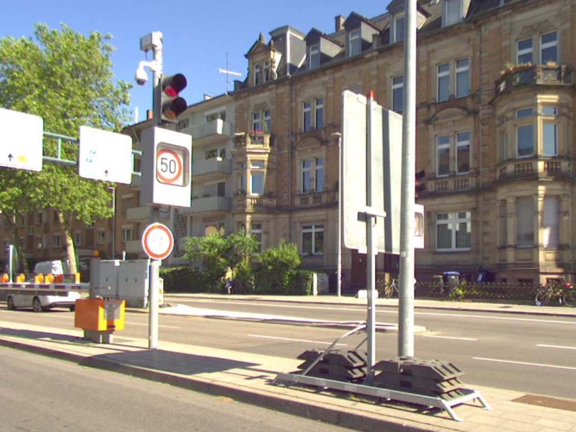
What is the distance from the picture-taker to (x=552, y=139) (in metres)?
25.0

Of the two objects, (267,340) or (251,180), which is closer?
(267,340)

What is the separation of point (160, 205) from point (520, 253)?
3188cm

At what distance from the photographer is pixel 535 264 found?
23.4 m

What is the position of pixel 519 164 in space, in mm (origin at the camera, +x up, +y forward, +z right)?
(2231, 24230, 10429)

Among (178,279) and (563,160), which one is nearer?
(563,160)

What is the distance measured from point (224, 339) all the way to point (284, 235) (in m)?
23.6

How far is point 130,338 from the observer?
42.7 feet

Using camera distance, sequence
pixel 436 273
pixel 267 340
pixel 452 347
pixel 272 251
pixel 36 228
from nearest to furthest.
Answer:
pixel 452 347, pixel 267 340, pixel 436 273, pixel 272 251, pixel 36 228

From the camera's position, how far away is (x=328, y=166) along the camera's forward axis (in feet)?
114

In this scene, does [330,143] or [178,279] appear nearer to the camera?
[330,143]

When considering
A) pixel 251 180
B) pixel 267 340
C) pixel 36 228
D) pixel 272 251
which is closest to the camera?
pixel 267 340

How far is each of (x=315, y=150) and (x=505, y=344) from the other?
80.3 ft

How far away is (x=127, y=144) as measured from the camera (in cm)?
2351

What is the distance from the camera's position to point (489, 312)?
20.9 meters

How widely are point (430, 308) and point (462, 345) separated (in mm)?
11099

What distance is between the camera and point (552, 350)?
36.1 feet

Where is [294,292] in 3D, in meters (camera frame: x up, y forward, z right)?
(-4.36, 31.28, 0.39)

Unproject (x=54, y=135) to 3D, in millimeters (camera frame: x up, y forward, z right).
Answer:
(5440, 38935, -16300)

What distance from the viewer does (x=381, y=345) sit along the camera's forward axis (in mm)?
11858

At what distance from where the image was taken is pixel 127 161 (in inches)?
922

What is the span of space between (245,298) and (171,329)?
16.6m

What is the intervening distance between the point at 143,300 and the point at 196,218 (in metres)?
19.2
